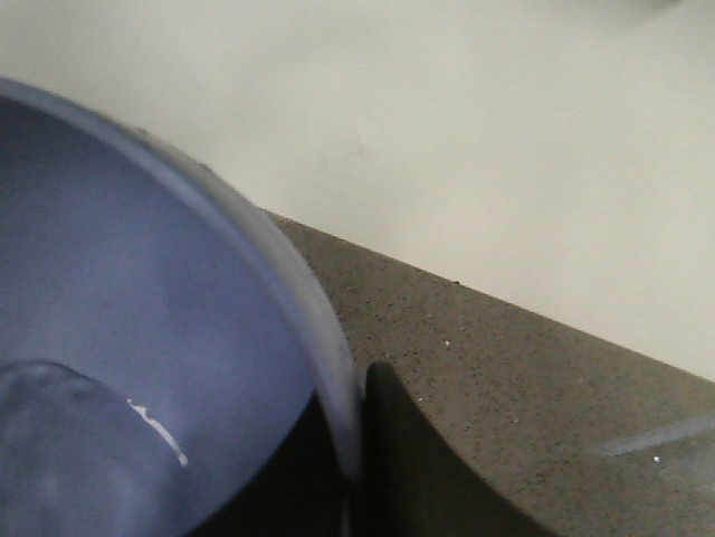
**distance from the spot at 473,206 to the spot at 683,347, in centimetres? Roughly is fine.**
Approximately 30 centimetres.

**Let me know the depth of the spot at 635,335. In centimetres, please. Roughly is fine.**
54 centimetres or so.

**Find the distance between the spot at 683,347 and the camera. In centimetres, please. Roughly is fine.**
The spot at 683,347 sits about 55 centimetres away.

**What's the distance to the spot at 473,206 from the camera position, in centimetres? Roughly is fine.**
It's roughly 41 centimetres from the lens.

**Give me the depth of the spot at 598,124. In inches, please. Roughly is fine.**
Depth: 13 inches.

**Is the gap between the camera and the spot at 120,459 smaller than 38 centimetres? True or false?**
True.

